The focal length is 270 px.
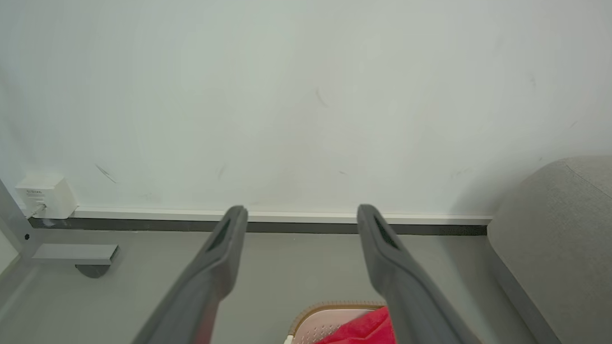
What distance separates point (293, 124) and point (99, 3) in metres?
0.39

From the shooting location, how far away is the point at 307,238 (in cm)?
74.0

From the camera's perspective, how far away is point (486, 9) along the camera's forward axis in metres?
0.50

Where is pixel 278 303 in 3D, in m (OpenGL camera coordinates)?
(-0.058, -0.286, -0.573)

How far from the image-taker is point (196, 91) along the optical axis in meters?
0.53

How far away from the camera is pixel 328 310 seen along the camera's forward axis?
41.7 centimetres

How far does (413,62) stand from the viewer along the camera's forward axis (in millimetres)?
536

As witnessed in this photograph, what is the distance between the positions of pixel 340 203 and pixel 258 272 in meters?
0.27

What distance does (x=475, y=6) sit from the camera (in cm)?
49.1

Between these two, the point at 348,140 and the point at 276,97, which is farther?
the point at 348,140

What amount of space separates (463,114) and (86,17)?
2.410ft

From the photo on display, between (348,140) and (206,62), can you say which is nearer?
(206,62)

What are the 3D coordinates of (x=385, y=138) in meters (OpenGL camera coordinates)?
(0.175, 0.074, -0.618)

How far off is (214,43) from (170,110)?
16.0 centimetres

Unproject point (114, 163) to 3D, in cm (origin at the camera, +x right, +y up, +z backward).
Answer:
(-43.2, 2.0, -59.9)

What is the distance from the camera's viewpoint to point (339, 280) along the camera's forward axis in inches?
25.12

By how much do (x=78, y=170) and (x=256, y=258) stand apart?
1.512 feet

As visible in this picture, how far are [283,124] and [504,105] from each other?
0.47 metres

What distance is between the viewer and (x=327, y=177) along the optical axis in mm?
662

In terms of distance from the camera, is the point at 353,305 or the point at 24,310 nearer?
the point at 353,305

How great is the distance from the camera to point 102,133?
561 mm
